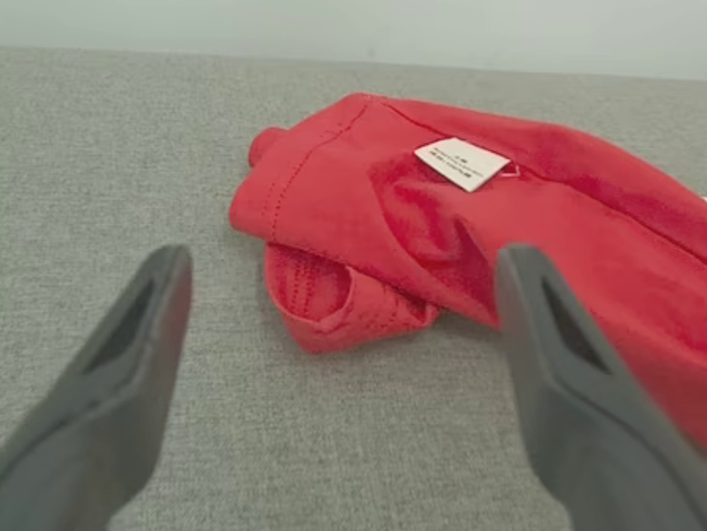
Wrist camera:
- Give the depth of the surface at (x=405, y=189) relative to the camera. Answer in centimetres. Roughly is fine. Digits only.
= 25
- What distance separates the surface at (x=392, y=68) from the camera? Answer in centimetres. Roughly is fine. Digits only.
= 41
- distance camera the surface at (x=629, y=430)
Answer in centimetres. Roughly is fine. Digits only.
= 8
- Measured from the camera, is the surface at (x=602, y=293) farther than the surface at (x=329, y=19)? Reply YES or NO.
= NO
